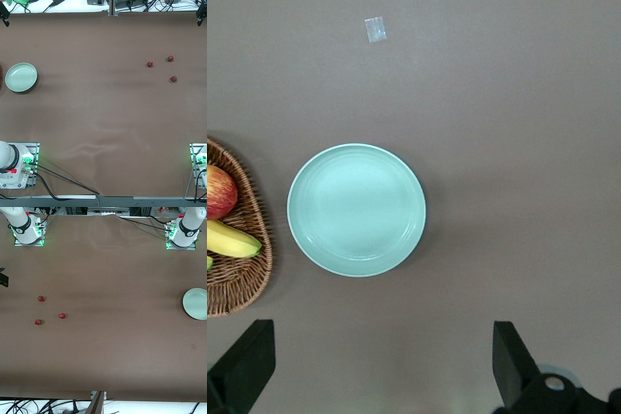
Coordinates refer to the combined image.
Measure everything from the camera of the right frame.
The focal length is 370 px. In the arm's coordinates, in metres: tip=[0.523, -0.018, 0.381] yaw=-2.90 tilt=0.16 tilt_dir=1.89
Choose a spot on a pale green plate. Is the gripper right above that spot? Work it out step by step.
Pale green plate: pixel (356, 209)
Going straight down, the gripper lands at: (397, 169)
Offset right in the image ≈ -0.063 m
Offset up in the image ≈ -0.062 m
Image right, in the arm's axes = (cos(yaw), sin(yaw)) = (cos(-2.90), sin(-2.90)) = (-0.971, -0.239)
Image up, in the arm's axes = (-sin(yaw), cos(yaw)) = (0.239, -0.971)
Move = offset right × image right + offset up × image up = -0.063 × (-0.971, -0.239) + (-0.062) × (0.239, -0.971) = (0.046, 0.075) m
New position = tip + move = (0.523, -0.018) + (0.046, 0.075) = (0.569, 0.057) m
Distance to move = √(0.046² + 0.075²) = 0.088 m
Lined up (within 0.02 m)? 0.088 ≥ 0.02, so no
